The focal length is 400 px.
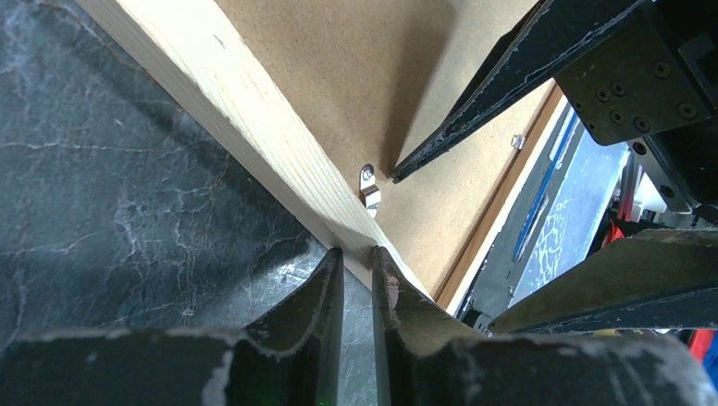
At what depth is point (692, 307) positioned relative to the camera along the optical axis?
0.112 metres

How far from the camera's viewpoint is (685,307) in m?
0.113

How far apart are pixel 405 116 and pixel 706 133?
10.4cm

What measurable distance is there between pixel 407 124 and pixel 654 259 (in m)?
0.098

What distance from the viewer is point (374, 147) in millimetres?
146

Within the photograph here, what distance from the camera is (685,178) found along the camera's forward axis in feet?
0.487

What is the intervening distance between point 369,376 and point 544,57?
7.19 inches

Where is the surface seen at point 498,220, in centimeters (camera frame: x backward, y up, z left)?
(-25.0, -1.1, -8.7)

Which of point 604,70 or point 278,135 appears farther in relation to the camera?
point 604,70

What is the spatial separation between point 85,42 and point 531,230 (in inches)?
14.62

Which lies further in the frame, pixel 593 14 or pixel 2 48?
pixel 593 14

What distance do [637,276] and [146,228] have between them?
148 mm

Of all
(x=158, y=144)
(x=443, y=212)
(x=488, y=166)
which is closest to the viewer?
(x=158, y=144)

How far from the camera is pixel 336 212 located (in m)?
0.124

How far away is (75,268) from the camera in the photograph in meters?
0.090

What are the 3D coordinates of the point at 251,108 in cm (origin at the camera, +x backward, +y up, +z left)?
(-9.0, 2.1, 2.4)

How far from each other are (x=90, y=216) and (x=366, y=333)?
0.478ft

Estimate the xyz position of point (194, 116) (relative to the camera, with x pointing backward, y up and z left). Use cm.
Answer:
(-9.7, 2.1, 4.0)

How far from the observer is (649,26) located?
0.114 m

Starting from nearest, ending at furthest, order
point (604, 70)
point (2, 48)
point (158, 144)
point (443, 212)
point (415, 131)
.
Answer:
1. point (2, 48)
2. point (158, 144)
3. point (604, 70)
4. point (415, 131)
5. point (443, 212)

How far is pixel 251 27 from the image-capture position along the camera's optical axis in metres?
0.098

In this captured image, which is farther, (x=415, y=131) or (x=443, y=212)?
(x=443, y=212)

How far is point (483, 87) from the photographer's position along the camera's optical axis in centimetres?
12.1
